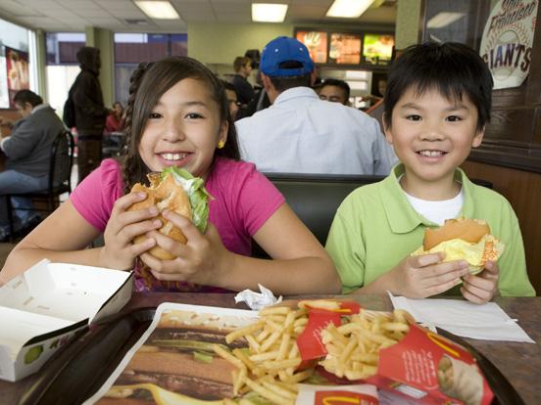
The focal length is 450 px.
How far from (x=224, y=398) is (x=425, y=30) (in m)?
3.45

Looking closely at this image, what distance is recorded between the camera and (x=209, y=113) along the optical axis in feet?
4.02

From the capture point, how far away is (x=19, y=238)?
4.48 metres

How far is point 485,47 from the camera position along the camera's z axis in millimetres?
2522

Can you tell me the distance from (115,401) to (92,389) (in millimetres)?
53

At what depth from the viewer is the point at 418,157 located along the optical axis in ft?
4.31

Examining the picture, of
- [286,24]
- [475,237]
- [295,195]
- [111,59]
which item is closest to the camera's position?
[475,237]

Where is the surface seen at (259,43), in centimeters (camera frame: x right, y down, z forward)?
(-26, -362, 1029)

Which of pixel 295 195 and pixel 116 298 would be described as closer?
pixel 116 298

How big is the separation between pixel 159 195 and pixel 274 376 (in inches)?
16.5

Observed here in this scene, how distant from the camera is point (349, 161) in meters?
2.22

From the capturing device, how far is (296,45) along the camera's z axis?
8.76ft

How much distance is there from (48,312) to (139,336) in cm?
20

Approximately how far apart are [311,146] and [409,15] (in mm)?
3185

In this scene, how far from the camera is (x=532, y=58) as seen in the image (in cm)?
199

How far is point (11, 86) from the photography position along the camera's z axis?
35.5ft

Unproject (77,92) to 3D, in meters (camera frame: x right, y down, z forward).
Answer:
(-2.46, -1.41, 5.75)

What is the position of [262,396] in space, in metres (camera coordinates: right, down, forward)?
(-0.01, 0.24, 0.56)

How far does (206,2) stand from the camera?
8.48 meters

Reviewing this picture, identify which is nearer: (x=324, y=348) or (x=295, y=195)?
(x=324, y=348)

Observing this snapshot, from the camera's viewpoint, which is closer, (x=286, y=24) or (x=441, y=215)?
(x=441, y=215)

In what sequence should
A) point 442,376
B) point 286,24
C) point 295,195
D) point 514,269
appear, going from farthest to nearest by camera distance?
point 286,24 → point 295,195 → point 514,269 → point 442,376

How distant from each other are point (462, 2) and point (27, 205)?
4.44 metres
